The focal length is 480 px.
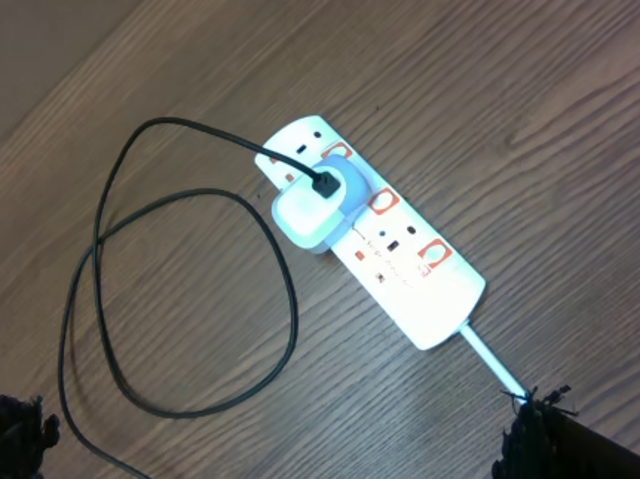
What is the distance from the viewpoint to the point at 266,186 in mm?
420

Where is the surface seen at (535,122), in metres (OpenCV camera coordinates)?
(0.158, -0.087, 0.371)

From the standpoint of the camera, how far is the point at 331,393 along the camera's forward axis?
367 mm

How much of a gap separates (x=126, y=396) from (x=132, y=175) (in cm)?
20.9

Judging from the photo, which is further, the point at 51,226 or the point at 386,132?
the point at 51,226

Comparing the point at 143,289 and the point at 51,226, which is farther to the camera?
the point at 51,226

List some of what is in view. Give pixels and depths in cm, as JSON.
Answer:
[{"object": "plug", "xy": [314, 209], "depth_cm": 34.0}]

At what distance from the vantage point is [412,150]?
1.285 ft

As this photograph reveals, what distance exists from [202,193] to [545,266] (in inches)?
11.20

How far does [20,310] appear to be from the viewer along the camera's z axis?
0.464m

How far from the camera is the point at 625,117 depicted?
14.03 inches

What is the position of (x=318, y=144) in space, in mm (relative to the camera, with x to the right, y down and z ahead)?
(-2, -76, 388)

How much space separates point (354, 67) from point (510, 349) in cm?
25.9

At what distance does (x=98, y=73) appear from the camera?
1.654 feet

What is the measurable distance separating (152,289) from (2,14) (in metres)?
0.298

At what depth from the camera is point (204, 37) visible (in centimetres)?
47.4

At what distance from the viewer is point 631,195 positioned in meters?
0.345

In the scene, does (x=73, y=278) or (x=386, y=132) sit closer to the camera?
(x=386, y=132)
